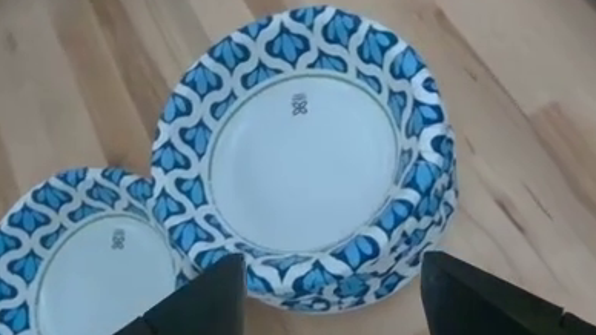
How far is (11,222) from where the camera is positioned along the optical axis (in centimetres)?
37.9

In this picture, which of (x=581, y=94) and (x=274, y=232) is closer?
(x=274, y=232)

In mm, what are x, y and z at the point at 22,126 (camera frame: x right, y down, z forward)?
(-261, -38, 462)

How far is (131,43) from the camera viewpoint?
46.5cm

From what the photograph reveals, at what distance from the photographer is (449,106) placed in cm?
38.0

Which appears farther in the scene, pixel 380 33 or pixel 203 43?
pixel 203 43

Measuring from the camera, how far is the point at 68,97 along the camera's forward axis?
46.1cm

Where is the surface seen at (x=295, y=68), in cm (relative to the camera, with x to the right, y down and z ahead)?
(-0.2, -6.6, 33.8)

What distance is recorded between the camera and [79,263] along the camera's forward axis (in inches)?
15.79

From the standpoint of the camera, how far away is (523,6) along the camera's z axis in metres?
0.39

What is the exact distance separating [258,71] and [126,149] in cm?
16.3

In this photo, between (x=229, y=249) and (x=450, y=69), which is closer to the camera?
(x=229, y=249)

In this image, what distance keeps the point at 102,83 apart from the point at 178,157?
0.19 m

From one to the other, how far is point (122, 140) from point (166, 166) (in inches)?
5.97

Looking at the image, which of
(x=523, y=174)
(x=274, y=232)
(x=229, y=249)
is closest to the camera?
(x=229, y=249)

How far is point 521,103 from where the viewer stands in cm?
36.9

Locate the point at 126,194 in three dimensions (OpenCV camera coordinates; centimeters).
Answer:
(-13.2, 2.1, 37.9)

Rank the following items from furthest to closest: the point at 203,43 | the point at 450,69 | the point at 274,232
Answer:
1. the point at 203,43
2. the point at 450,69
3. the point at 274,232

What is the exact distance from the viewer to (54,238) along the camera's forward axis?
1.314 feet

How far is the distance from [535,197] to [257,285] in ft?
0.69

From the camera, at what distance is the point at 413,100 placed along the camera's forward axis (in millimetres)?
273

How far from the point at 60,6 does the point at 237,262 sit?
0.49 metres

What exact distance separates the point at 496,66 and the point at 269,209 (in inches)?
8.10
